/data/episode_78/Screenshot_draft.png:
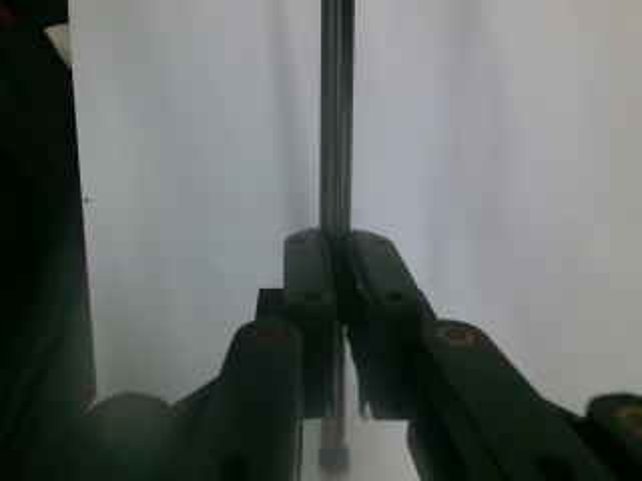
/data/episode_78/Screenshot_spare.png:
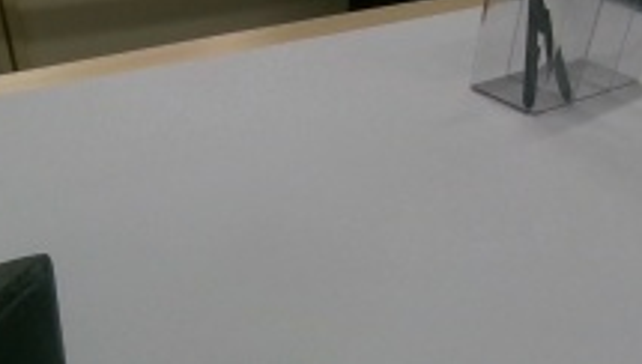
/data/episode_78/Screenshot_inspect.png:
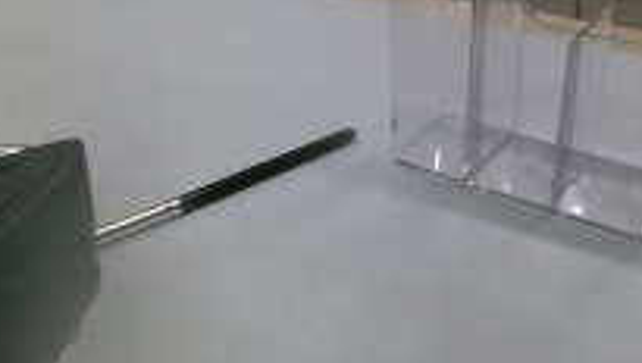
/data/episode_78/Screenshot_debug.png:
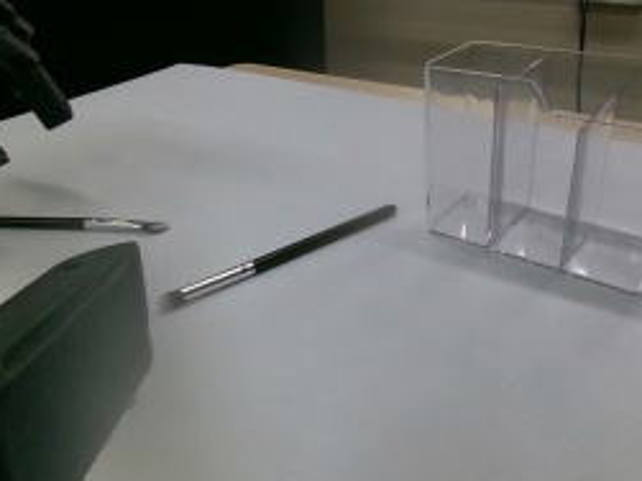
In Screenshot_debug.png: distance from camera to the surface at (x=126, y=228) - 36.8 cm.
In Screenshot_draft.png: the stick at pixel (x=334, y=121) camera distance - 8.7 cm.
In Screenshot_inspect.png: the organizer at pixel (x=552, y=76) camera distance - 26.4 cm.
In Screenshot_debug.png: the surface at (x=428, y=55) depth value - 165.8 cm.
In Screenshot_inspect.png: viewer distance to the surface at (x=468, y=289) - 26.1 cm.
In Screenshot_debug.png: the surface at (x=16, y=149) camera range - 51.5 cm.
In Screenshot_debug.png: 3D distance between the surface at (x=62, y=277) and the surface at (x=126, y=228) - 30.6 cm.
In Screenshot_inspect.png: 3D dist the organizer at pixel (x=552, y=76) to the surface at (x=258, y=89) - 20.1 cm.
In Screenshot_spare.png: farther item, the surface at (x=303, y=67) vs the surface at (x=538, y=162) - The surface at (x=303, y=67).
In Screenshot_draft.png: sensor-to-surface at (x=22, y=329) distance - 23.2 cm.
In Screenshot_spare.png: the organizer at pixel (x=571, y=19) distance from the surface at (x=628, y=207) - 13.1 cm.
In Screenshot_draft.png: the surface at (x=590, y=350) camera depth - 16.9 cm.
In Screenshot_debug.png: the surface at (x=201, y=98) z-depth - 59.9 cm.
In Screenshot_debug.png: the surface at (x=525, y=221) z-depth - 28.2 cm.
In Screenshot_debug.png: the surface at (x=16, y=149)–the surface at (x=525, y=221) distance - 44.9 cm.
